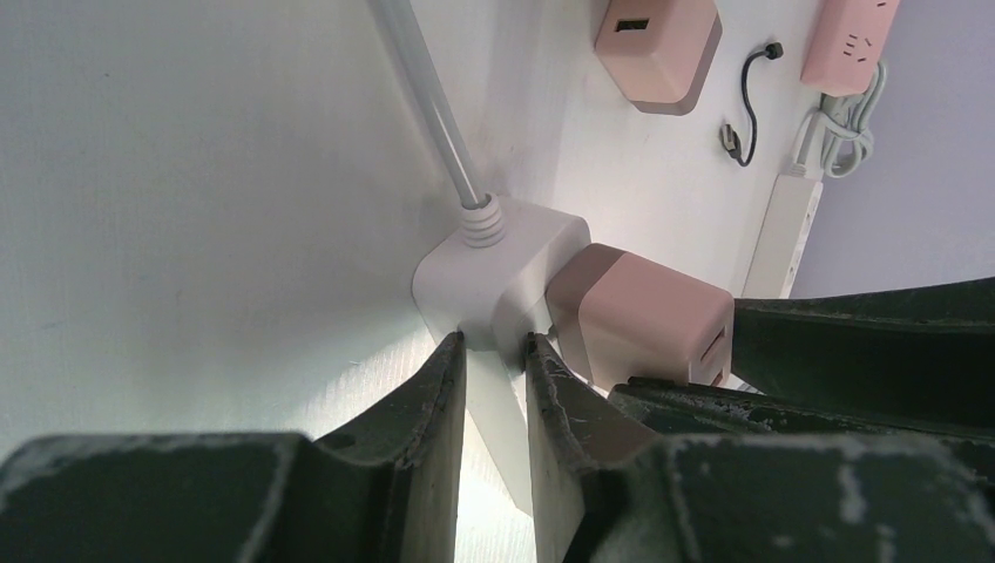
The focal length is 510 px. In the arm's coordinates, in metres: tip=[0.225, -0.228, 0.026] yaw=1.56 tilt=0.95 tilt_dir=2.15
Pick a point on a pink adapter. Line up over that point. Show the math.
Pink adapter: at (661, 34)
Going straight down, the gripper lands at: (494, 343)
Error right in the image ≈ 0.080 m
Error up in the image ≈ 0.085 m
Image right, in the arm's axes = (cos(yaw), sin(yaw)) = (cos(1.56), sin(1.56)) = (0.011, 1.000)
Image up, in the arm's axes = (-sin(yaw), cos(yaw)) = (-1.000, 0.011)
Move = error right × image right + error up × image up = 0.080 × (0.011, 1.000) + 0.085 × (-1.000, 0.011) = (-0.084, 0.081) m
Goal = tip + move = (0.225, -0.228) + (-0.084, 0.081) = (0.141, -0.147) m
Distance to move = √((-0.084)² + 0.081²) = 0.117 m
Lined up before the move (within 0.02 m)? 0.117 ≥ 0.02, so no
